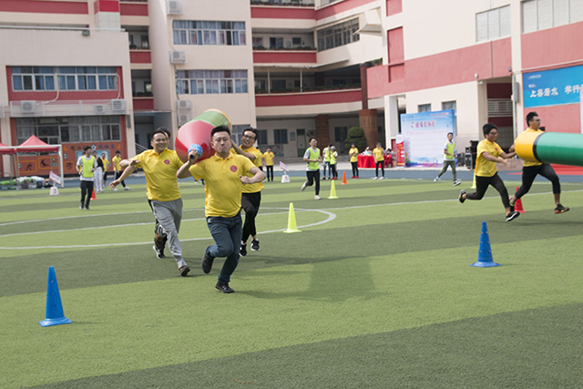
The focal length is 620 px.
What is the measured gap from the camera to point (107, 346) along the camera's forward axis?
5578 millimetres

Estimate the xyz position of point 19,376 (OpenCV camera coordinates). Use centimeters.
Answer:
(-213, 143, 487)

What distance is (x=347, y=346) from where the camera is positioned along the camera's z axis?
5.32m

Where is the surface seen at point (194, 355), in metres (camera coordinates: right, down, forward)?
(-0.82, 1.36, 5.24)

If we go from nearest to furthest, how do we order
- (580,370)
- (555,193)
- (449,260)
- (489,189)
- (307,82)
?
(580,370) < (449,260) < (555,193) < (489,189) < (307,82)

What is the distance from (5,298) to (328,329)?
435 centimetres

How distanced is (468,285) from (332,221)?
282 inches

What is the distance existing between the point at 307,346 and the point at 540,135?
518 cm

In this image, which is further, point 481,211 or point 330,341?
point 481,211

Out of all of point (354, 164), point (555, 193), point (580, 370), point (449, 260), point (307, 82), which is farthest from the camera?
point (307, 82)

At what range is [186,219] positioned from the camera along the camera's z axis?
16.4 m

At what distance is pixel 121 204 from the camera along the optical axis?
2236 centimetres

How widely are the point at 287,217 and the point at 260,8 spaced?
47.9 metres

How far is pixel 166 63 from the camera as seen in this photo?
178 feet

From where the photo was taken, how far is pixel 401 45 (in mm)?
44469

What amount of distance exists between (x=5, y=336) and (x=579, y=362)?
513cm

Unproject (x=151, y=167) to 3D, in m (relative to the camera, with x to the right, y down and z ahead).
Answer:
(-2.06, -0.40, 9.13)

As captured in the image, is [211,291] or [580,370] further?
[211,291]

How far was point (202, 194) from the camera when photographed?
84.0 feet

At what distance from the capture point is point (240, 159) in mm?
7785

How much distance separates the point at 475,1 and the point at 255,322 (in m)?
34.8

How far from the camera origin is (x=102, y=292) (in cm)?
786

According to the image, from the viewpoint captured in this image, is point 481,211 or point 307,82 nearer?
point 481,211
